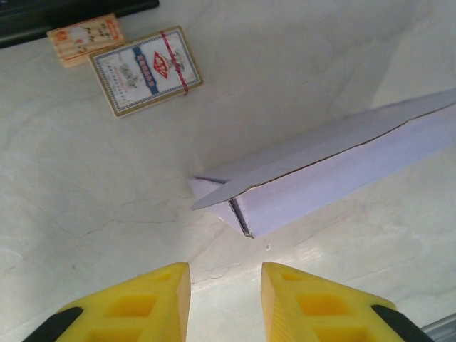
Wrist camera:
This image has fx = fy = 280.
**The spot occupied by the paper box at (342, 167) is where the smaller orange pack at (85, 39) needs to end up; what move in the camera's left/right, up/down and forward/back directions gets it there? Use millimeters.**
Right 191 mm, down 115 mm, back 82 mm

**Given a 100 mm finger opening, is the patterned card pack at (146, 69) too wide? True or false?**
False

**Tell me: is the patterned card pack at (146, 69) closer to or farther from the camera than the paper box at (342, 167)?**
Farther

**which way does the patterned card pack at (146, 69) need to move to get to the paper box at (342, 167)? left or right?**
Right

